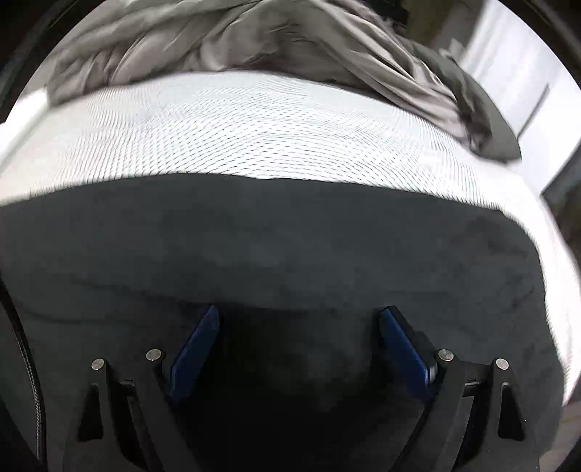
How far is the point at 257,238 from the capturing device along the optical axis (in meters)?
0.140

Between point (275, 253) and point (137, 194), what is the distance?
129 mm

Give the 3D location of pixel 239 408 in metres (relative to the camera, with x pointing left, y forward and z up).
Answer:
(0.028, 0.084, -0.078)

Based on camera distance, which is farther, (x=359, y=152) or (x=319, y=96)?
(x=319, y=96)

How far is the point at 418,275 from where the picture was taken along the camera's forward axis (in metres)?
0.140

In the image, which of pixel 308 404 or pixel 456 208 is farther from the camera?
pixel 456 208

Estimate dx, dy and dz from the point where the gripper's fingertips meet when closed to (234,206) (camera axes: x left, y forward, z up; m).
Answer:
(0.046, 0.023, 0.065)

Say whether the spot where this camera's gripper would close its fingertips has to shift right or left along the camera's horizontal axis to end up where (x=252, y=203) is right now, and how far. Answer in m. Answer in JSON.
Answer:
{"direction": "left", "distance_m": 0.033}

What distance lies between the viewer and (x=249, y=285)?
121 millimetres

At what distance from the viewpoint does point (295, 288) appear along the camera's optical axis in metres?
0.124

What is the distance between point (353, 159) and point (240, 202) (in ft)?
0.428

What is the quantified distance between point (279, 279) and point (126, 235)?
0.377ft

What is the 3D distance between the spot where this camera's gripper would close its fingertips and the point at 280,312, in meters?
0.018

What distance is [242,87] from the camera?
300 millimetres

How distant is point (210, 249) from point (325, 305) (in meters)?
0.077

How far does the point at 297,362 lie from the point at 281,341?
0.045ft

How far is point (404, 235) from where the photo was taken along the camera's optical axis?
0.527 feet

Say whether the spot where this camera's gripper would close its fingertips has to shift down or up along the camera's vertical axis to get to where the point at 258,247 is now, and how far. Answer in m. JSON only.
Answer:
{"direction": "up", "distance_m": 0.036}

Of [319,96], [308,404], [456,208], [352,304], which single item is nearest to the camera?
[308,404]

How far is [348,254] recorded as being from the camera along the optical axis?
0.469 ft

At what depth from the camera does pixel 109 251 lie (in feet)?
0.377

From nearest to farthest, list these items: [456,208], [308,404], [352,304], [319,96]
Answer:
[308,404] → [352,304] → [456,208] → [319,96]

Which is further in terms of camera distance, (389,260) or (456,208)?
(456,208)

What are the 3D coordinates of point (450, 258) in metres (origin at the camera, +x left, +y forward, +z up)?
(-0.130, 0.156, -0.010)

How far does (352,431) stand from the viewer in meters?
0.080

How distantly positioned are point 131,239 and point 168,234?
3.0 centimetres

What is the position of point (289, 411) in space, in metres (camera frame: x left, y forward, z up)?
(0.004, 0.086, -0.080)
